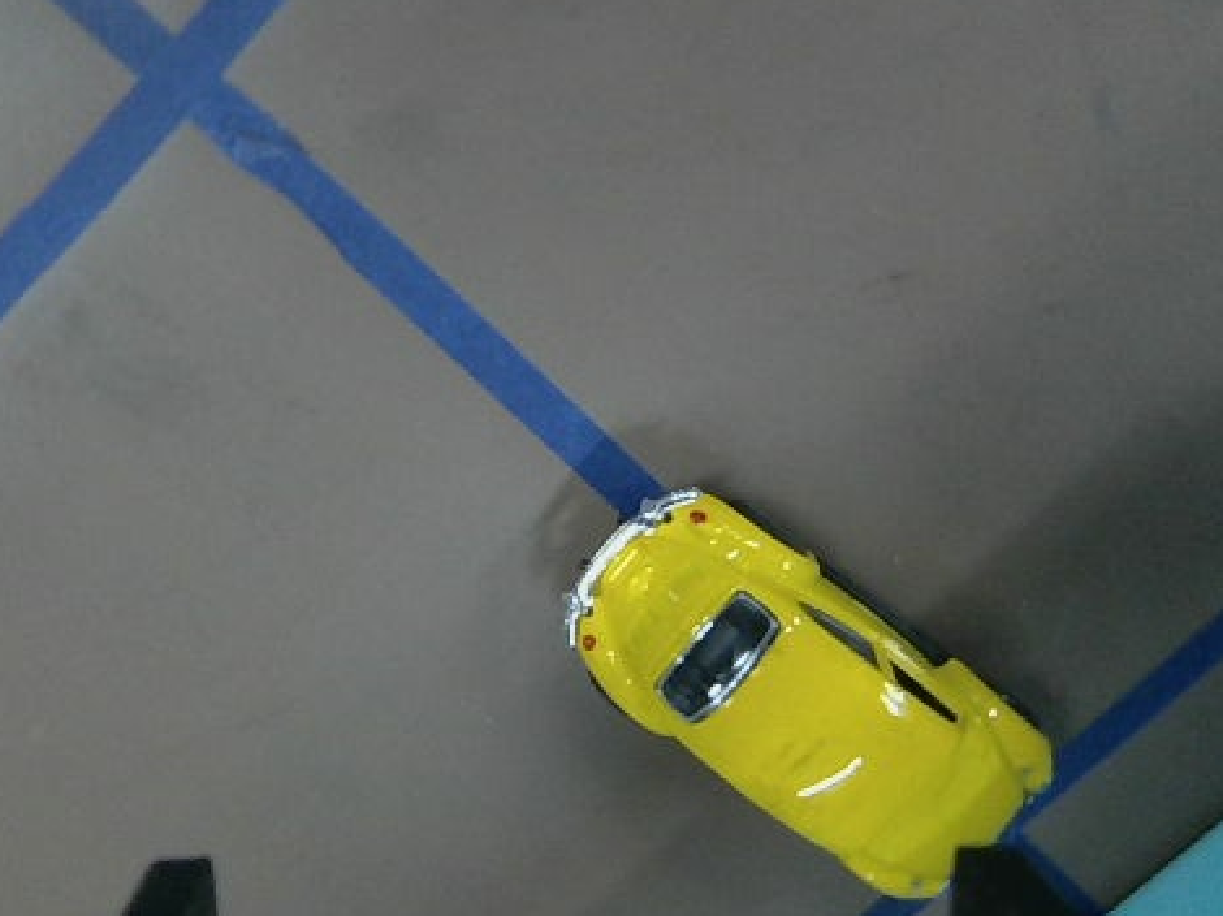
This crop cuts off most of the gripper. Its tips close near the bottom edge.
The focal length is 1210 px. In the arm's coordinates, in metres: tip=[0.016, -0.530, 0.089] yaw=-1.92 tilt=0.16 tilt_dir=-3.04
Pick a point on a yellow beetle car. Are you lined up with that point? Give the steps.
Yellow beetle car: pixel (794, 716)
Where the gripper would land: (511, 604)
Error right in the picture: about 0.050 m
Error up in the picture: about -0.011 m
Picture right, in the arm's axes = (cos(yaw), sin(yaw)) = (cos(-1.92), sin(-1.92)) = (-0.342, -0.940)
Picture up, in the arm's axes = (-sin(yaw), cos(yaw)) = (0.940, -0.342)
Move = error right * picture right + error up * picture up = 0.050 * (-0.342, -0.940) + (-0.011) * (0.940, -0.342) = (-0.027, -0.043) m
Target = tip + move = (0.016, -0.530) + (-0.027, -0.043) = (-0.011, -0.573) m
Distance to move = sqrt((-0.027)^2 + (-0.043)^2) = 0.051 m
Lined up (within 0.02 m)? 0.051 >= 0.02, so no
